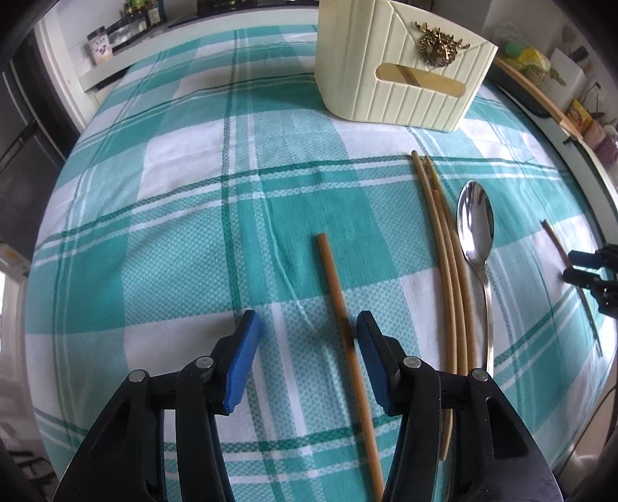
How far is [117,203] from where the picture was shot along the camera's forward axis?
15.3 cm

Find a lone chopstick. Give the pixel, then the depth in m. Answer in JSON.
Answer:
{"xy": [340, 304], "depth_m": 0.128}

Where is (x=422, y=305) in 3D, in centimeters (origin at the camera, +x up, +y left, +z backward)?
(-3.0, -7.0, -13.1)

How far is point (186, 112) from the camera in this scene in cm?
20.3

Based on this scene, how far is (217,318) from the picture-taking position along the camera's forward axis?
12.3cm

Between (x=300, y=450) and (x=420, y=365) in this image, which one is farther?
(x=300, y=450)

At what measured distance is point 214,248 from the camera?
14.1cm

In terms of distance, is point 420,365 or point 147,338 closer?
point 420,365

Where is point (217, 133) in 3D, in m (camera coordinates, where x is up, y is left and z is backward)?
(0.110, 0.081, -0.185)

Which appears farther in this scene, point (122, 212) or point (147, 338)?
point (122, 212)

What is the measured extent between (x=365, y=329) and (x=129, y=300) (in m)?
0.145

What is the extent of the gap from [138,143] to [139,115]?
76 millimetres

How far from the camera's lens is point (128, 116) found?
0.211 meters

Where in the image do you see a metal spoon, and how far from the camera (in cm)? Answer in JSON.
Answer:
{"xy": [477, 247], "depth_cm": 14.2}

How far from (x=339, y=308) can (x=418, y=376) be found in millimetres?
64

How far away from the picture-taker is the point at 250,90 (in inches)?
8.60

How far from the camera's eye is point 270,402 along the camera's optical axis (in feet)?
0.349

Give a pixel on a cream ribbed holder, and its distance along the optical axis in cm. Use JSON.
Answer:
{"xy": [398, 73], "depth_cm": 14.7}

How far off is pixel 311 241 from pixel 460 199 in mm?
113

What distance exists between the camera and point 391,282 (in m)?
0.137
